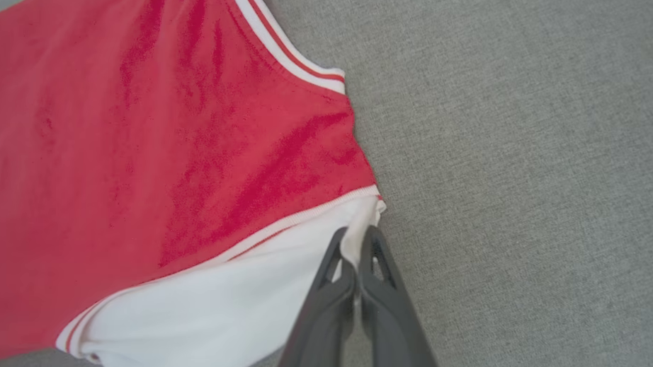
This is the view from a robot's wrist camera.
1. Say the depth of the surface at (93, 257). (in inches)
8.8
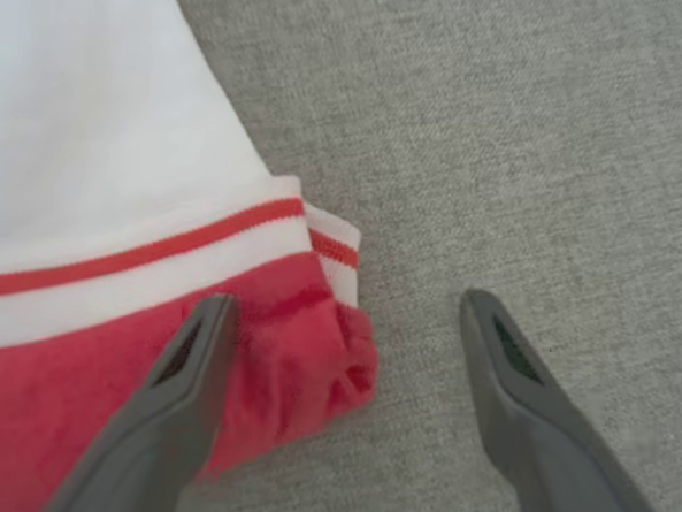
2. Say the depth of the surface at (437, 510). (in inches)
4.1
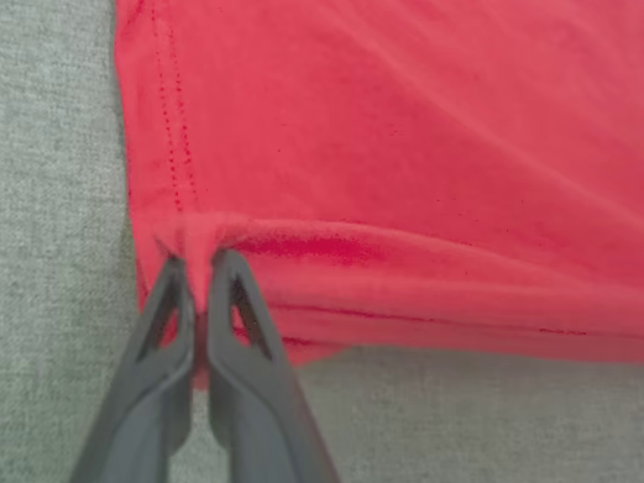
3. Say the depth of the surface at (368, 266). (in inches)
6.5
